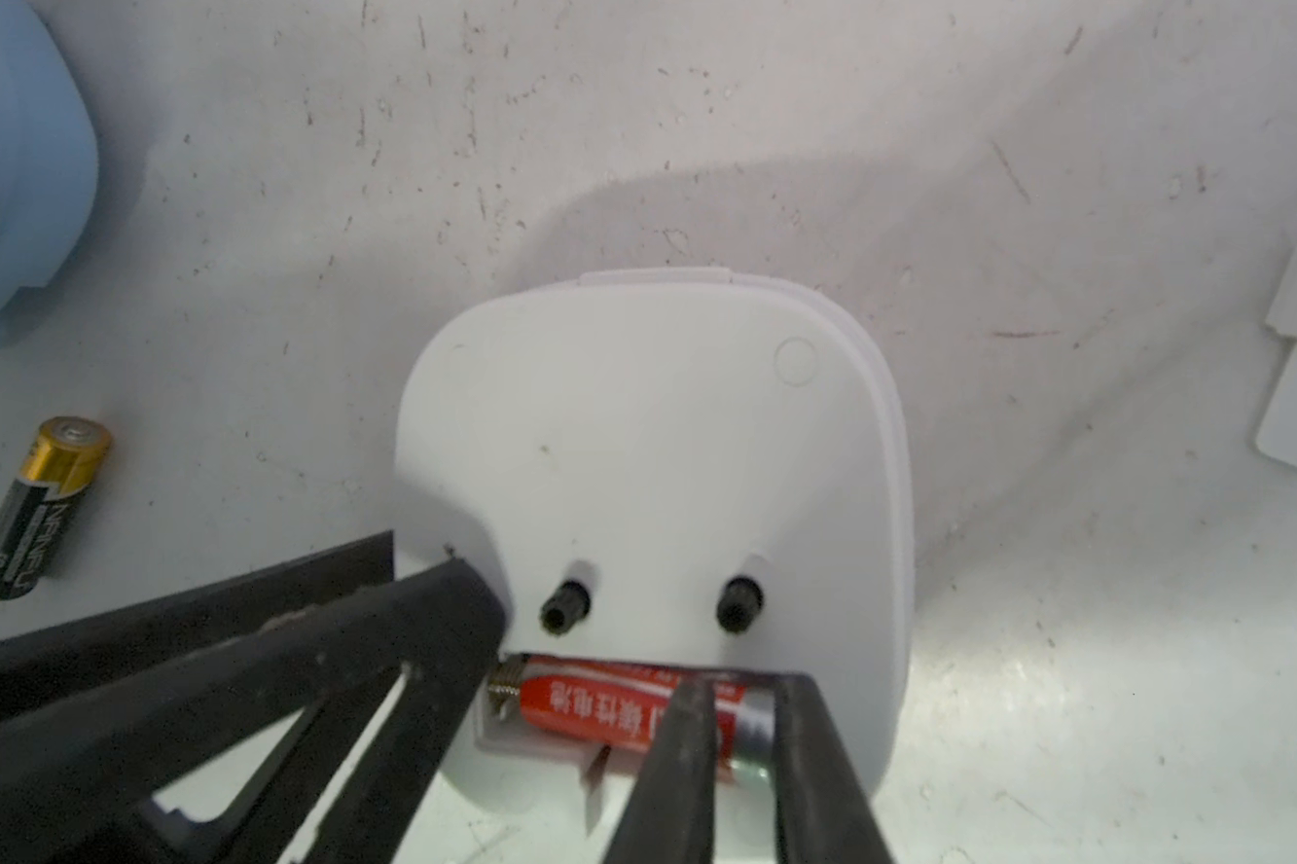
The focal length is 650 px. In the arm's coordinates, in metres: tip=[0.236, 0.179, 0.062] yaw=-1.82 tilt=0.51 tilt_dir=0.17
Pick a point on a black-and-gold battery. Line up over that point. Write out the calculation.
Black-and-gold battery: pixel (71, 441)
Going straight down, the gripper lands at: (745, 704)
Error right in the image ≈ -0.186 m
Error up in the image ≈ 0.025 m
Image right, in the arm's axes = (cos(yaw), sin(yaw)) = (cos(-1.82), sin(-1.82)) = (-0.247, -0.969)
Image up, in the arm's axes = (-sin(yaw), cos(yaw)) = (0.969, -0.247)
Move = error right × image right + error up × image up = -0.186 × (-0.247, -0.969) + 0.025 × (0.969, -0.247) = (0.070, 0.174) m
Target = tip + move = (0.236, 0.179) + (0.070, 0.174) = (0.306, 0.353) m
Length of the move = √(0.070² + 0.174²) = 0.188 m
Lined up before the move (within 0.02 m)? 0.188 ≥ 0.02, so no
